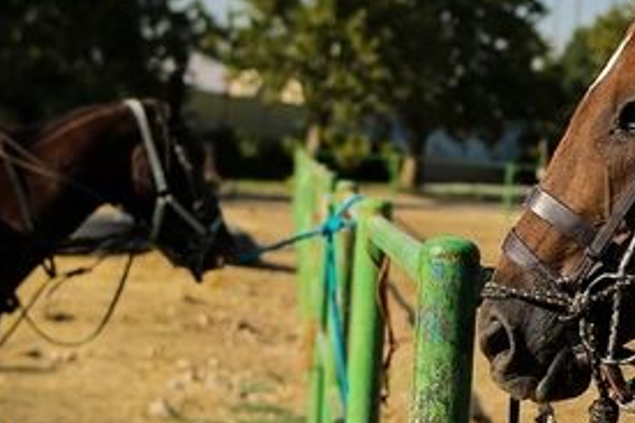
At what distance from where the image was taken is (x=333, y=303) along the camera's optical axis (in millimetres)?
4818

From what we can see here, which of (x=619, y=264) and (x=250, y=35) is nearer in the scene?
(x=619, y=264)

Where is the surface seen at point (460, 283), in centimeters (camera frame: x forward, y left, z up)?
(190, -24, -12)

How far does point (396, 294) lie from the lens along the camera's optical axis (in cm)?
942

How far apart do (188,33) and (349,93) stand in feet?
19.5

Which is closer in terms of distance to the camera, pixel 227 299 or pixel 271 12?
pixel 227 299

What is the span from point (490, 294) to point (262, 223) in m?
19.1

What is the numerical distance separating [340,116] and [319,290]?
33665 millimetres

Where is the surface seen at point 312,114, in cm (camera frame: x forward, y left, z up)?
(4036, 14, 338)

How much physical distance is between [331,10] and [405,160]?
5.86m

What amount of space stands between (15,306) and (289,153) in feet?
121

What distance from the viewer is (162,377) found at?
345 inches

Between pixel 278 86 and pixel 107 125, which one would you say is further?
pixel 278 86

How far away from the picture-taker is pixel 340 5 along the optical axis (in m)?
39.2

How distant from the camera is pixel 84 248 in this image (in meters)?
5.31

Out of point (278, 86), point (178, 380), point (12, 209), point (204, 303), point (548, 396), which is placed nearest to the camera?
point (548, 396)

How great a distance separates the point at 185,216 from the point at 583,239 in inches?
148

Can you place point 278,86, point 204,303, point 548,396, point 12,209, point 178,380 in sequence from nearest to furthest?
point 548,396 < point 12,209 < point 178,380 < point 204,303 < point 278,86

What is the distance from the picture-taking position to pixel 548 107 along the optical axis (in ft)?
152

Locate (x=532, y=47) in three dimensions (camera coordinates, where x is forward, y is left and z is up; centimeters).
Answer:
(4592, -866, 662)

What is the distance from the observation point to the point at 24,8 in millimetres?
32476

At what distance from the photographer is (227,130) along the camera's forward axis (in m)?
41.1

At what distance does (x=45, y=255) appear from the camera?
517 centimetres
